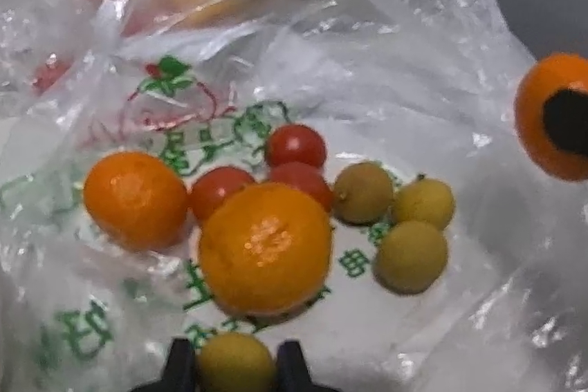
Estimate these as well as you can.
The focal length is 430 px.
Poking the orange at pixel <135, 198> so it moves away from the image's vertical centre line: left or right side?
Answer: Right
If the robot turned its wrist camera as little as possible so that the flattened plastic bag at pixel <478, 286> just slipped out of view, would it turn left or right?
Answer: Left
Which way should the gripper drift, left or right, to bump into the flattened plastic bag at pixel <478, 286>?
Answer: Right
